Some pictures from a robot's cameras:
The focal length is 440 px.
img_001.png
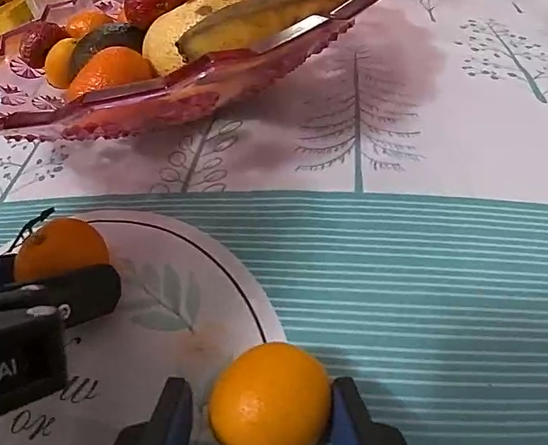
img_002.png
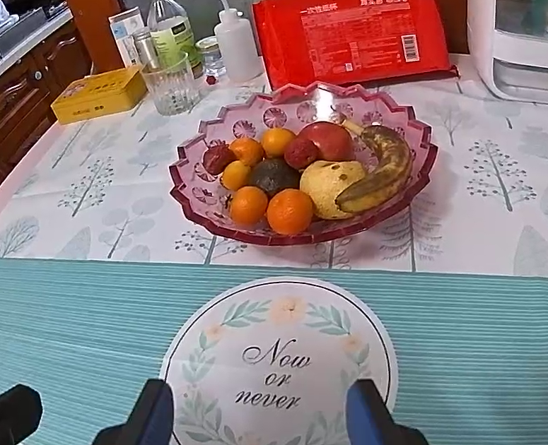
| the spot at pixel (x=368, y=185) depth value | 37.8 cm |
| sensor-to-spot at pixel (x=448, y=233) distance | 41.8 cm |
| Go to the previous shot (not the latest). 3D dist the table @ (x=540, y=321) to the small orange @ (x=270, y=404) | 10.2 cm |
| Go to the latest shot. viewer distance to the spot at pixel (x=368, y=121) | 50.4 cm |
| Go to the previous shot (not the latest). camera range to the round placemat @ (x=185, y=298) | 16.0 cm |
